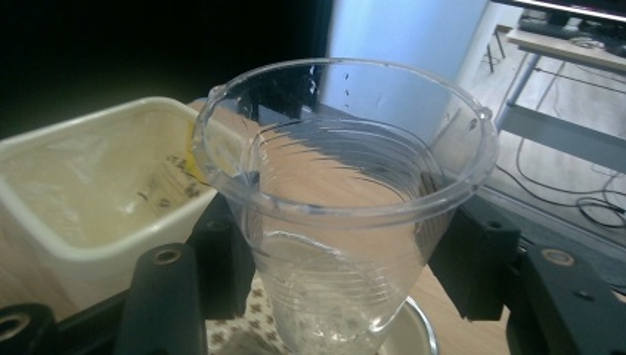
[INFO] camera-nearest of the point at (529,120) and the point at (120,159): the point at (120,159)
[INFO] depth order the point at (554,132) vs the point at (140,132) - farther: the point at (554,132)
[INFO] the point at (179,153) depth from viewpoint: 339 millimetres
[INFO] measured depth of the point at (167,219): 199 millimetres
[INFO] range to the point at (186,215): 207 millimetres
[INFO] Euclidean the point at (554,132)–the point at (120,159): 1826 millimetres
